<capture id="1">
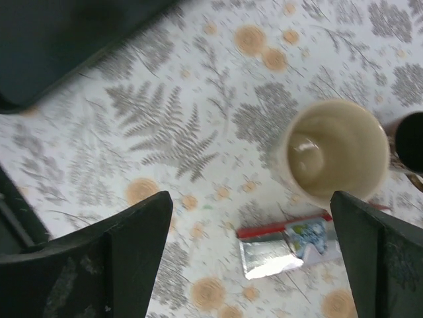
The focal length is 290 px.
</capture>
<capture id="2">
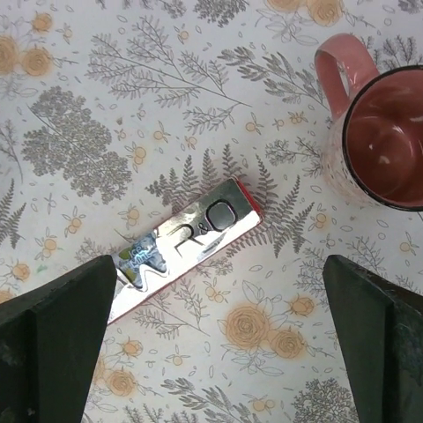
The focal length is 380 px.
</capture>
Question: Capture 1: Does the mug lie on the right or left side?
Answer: right

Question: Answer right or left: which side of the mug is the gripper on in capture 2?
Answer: left

